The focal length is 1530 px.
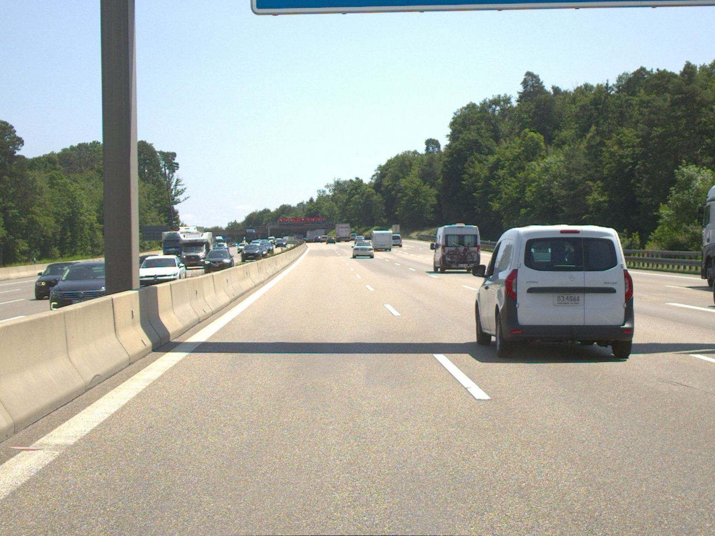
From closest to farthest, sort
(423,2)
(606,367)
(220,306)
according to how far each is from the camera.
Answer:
(606,367) < (423,2) < (220,306)

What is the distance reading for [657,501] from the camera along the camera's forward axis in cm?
917

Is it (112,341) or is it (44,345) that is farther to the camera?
(112,341)

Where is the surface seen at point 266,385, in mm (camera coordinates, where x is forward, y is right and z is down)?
(16283, -966, 1238)

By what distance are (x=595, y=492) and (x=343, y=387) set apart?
22.1 ft

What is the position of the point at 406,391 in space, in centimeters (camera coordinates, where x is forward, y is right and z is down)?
(1569, 50, 126)

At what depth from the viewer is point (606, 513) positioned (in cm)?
865

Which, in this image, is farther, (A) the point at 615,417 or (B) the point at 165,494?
(A) the point at 615,417

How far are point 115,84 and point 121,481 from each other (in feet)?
52.3

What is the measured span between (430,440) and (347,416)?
1694 millimetres

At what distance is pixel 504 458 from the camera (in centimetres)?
1084

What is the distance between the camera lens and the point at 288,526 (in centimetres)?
820

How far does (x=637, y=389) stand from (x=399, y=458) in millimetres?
5809

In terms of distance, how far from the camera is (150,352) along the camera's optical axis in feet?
65.0

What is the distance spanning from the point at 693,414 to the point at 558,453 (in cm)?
294

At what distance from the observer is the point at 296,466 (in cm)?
1040

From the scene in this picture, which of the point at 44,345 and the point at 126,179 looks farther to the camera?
the point at 126,179

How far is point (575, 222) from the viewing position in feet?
63.3

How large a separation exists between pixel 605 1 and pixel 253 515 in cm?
1749

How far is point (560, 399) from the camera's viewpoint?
15.0 m

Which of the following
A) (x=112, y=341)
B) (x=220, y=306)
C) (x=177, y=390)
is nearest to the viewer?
(x=177, y=390)

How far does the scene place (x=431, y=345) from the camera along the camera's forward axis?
22.5 m

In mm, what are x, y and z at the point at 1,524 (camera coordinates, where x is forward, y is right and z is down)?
(8154, -1900, 1358)
